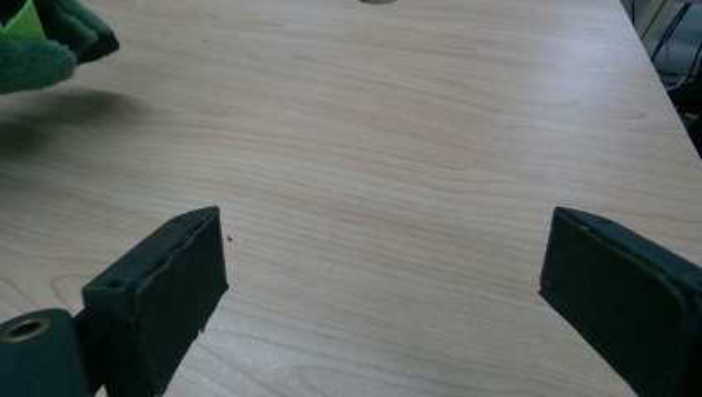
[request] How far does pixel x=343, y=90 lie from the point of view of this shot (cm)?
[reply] 25.7
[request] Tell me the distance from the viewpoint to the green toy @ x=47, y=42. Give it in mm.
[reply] 163
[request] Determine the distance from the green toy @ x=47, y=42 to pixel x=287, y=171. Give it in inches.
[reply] 4.9
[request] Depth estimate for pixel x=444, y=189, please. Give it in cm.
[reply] 19.1
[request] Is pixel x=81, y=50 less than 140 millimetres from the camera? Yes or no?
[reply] No
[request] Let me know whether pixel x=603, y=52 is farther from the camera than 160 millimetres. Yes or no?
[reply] Yes
